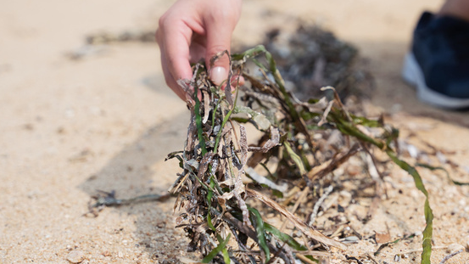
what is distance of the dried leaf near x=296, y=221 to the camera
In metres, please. approx. 0.752 metres
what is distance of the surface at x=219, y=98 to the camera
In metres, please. approx. 0.804 metres
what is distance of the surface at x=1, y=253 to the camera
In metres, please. approx. 0.792 metres
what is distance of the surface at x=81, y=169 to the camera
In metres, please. approx. 0.955 metres
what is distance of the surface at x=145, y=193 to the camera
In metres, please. approx. 0.896 metres
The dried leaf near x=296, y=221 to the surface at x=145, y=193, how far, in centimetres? approx. 22.4 centimetres
